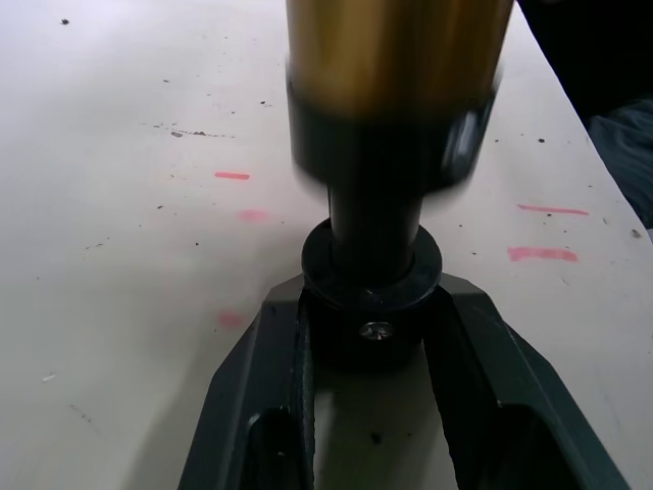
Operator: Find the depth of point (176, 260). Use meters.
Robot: The image puts point (176, 260) at a depth of 0.105m.
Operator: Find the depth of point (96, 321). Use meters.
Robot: The image puts point (96, 321) at a depth of 0.093m.
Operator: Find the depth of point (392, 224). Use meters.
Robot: The image puts point (392, 224) at a depth of 0.069m.
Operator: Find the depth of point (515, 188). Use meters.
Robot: The image puts point (515, 188) at a depth of 0.132m.
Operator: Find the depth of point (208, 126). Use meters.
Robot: The image puts point (208, 126) at a depth of 0.143m.
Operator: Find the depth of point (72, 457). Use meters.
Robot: The image puts point (72, 457) at a depth of 0.075m.
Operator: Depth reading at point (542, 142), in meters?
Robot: Point (542, 142) is at a depth of 0.150m.
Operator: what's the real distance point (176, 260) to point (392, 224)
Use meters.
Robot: The distance of point (176, 260) from point (392, 224) is about 0.062m.
